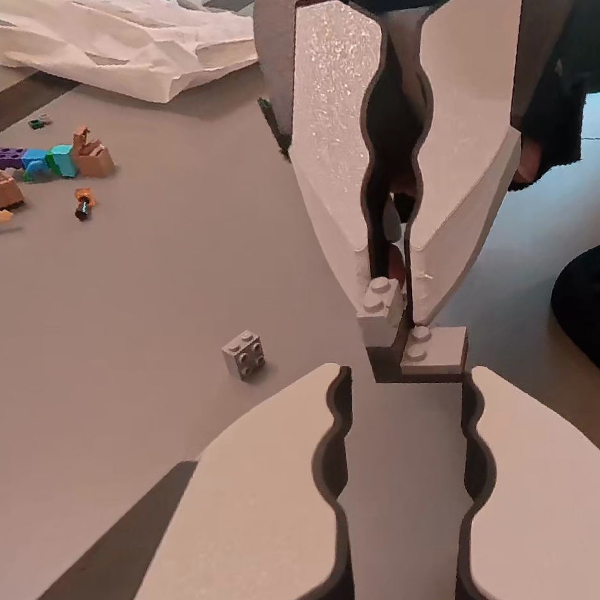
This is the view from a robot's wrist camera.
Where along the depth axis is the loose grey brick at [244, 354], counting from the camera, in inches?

Approximately 9.6 in.

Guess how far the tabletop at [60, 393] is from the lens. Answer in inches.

Somewhere near 10.1 in.

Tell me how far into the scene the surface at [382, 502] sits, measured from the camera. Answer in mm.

Maybe 190 mm.

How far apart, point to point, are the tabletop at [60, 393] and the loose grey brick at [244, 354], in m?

Somewhere around 0.084 m.

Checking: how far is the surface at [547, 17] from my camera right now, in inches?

Around 5.5 in.

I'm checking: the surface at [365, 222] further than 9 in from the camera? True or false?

false

